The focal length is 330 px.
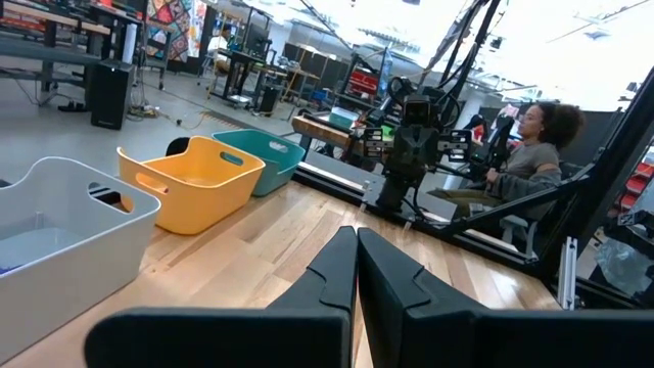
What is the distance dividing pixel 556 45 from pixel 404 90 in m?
4.716

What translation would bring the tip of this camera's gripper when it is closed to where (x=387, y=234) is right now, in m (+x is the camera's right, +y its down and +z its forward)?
(0.107, 0.077, 0.554)

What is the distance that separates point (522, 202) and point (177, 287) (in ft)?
2.178

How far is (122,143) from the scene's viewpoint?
9.327ft

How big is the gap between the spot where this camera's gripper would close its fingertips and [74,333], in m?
0.273

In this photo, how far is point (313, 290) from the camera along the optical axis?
0.210 ft

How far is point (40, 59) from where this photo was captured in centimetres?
280.1

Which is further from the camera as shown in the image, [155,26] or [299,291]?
[155,26]

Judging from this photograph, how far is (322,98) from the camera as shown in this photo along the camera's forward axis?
5.117 meters

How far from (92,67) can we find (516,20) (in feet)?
15.893

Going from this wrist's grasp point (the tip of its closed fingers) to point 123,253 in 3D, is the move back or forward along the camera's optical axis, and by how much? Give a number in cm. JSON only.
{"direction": "forward", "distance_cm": 18.7}

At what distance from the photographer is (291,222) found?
22.60 inches

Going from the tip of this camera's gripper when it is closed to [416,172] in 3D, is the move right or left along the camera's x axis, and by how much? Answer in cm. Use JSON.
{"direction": "right", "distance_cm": 18.0}

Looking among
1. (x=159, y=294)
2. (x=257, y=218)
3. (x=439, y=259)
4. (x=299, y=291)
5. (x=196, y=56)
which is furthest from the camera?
(x=196, y=56)

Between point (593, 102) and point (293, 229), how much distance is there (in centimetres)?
499.6

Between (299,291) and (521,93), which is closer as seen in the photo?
(299,291)

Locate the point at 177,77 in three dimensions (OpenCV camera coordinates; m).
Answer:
(-2.539, -1.832, 5.498)

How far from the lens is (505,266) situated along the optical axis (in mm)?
719

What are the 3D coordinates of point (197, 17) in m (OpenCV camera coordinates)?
(-1.986, -2.551, 4.958)

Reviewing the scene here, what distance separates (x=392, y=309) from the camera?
2.63 inches

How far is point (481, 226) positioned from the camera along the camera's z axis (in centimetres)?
77.0

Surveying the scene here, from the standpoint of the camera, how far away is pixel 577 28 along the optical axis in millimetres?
4026

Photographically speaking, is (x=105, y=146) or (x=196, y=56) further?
(x=196, y=56)

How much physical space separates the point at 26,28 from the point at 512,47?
534.5 centimetres

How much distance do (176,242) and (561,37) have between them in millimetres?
5194

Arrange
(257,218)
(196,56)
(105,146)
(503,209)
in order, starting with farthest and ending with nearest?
(196,56)
(105,146)
(503,209)
(257,218)

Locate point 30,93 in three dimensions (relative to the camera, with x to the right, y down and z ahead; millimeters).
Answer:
(-2881, -898, 3153)
